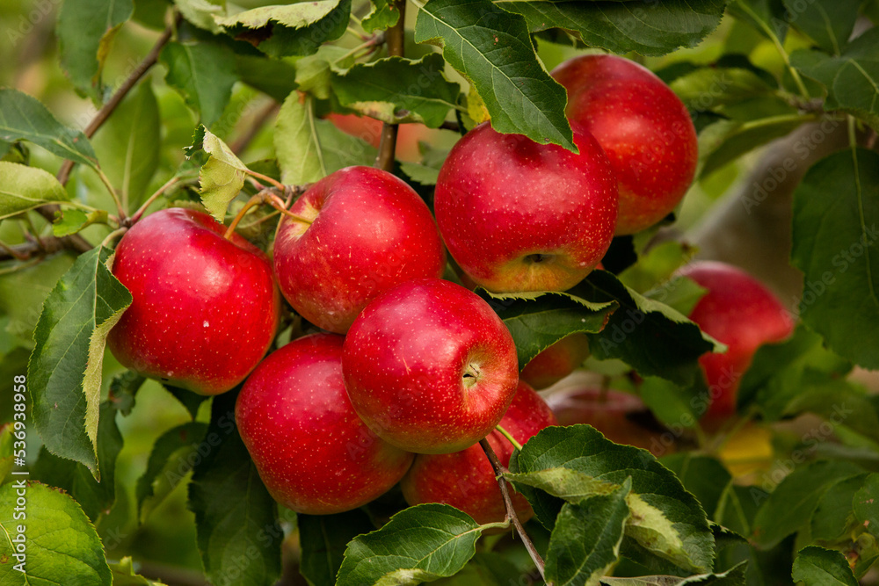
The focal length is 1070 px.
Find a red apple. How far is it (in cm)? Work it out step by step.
Position in the image: (193, 301)
Opposite edges: (162, 210), (223, 391)
Apparent span = √((223 − 162)² + (391 − 210)²) = 191 px
Real span ≈ 7.9 cm
Distance from the camera = focal length × real span ÷ apparent span = 1070 × 7.9 ÷ 191 = 44.3 cm
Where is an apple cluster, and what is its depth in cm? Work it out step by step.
Position in the image: (398, 301)
Opposite edges: (174, 385), (693, 148)
Apparent span = √((693 − 174)² + (385 − 148)²) = 571 px
Real span ≈ 23.2 cm
Distance from the camera = focal length × real span ÷ apparent span = 1070 × 23.2 ÷ 571 = 43.5 cm
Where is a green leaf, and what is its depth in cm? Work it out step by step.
Position in the image: (75, 357)
Opposite edges: (61, 455), (92, 249)
Apparent span = √((92 − 61)² + (455 − 249)²) = 208 px
Real span ≈ 8.5 cm
Distance from the camera = focal length × real span ÷ apparent span = 1070 × 8.5 ÷ 208 = 43.7 cm
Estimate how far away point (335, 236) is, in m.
0.427
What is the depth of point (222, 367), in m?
0.451
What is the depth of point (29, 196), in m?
0.484
